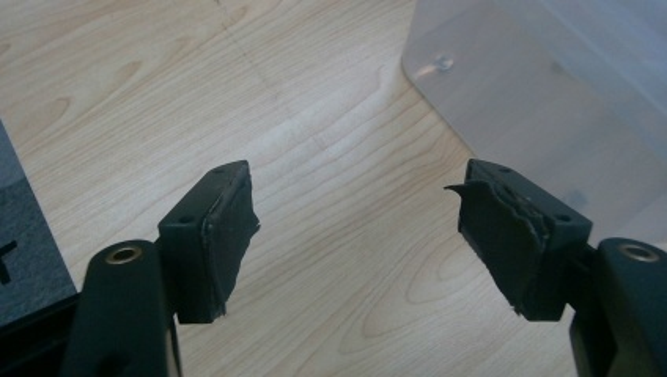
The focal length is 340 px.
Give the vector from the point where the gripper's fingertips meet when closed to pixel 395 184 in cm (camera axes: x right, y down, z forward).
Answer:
(2.7, -0.4, 9.2)

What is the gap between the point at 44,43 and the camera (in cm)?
23.1

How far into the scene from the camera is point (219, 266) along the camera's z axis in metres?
0.077

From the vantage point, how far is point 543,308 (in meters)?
0.076

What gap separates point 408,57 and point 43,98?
23.6cm

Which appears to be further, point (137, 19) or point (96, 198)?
point (137, 19)

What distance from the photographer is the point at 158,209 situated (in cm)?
19.7

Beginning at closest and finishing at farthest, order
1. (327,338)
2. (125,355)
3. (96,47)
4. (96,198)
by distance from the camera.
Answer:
1. (125,355)
2. (327,338)
3. (96,198)
4. (96,47)

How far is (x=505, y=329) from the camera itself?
0.180 meters

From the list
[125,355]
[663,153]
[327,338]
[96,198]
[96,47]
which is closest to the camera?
[125,355]

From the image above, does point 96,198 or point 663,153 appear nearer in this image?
point 663,153

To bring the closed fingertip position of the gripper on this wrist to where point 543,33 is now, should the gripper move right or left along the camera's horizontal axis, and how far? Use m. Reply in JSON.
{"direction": "right", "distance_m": 0.066}

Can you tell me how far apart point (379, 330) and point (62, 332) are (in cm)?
14.6

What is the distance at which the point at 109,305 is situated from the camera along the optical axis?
0.058 meters

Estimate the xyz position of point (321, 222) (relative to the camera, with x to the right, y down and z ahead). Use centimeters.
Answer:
(-0.7, 1.9, 19.6)

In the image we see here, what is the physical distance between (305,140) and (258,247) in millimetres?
71

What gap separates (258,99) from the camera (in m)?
0.220

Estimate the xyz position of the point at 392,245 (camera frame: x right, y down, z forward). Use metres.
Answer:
(0.033, 0.032, 0.192)

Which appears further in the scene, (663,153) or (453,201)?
(453,201)

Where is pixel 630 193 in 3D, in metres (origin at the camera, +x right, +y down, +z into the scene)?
(0.121, 0.002, 0.138)

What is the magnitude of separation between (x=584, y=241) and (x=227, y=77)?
0.704ft

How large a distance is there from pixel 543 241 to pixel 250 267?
5.90 inches

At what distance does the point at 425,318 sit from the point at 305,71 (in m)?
0.169

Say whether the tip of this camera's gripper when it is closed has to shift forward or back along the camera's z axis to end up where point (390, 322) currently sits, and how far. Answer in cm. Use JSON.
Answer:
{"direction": "forward", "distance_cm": 6.9}

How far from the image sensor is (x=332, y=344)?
176 millimetres

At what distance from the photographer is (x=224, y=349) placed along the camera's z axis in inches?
6.88

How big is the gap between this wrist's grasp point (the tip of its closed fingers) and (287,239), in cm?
9.3
